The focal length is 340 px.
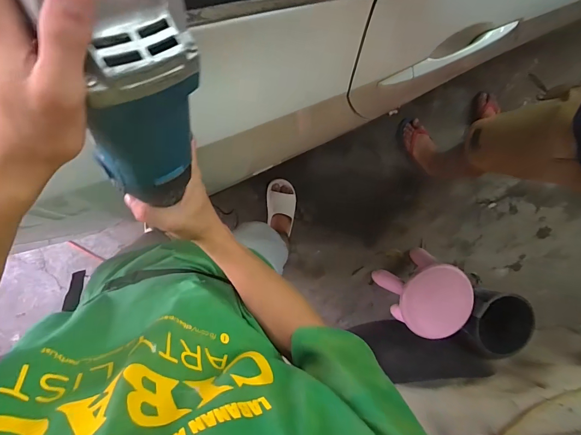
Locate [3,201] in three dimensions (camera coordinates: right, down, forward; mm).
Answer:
(-181, -10, 213)

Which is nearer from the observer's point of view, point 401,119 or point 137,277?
point 137,277

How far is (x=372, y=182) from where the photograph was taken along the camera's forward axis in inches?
55.37

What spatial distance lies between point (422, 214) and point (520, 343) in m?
0.630

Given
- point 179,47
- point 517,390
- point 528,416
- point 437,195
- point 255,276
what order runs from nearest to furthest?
point 179,47 < point 255,276 < point 528,416 < point 517,390 < point 437,195

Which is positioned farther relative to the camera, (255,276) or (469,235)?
(469,235)

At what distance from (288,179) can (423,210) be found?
2.039 ft

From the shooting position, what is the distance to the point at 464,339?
141.1 cm

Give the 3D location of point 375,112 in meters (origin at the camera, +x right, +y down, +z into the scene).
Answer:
(0.198, -0.245, 0.788)

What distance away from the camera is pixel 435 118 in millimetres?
1500

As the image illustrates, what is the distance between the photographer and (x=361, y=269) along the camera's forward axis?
1482 millimetres

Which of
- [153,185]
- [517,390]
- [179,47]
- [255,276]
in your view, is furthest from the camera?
[517,390]

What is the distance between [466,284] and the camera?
1256 millimetres

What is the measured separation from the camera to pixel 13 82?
18.1 centimetres

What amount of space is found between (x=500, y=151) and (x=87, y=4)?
992mm

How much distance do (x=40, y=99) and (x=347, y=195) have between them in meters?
1.285

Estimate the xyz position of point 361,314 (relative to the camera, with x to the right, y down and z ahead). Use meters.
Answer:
(0.305, 0.415, 1.453)

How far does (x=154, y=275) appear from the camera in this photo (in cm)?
48.8

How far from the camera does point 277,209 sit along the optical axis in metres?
1.347

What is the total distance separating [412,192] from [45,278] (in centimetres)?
150.1

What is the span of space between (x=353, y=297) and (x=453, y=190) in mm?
629

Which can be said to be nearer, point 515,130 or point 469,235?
point 515,130

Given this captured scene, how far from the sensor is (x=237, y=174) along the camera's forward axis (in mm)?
785
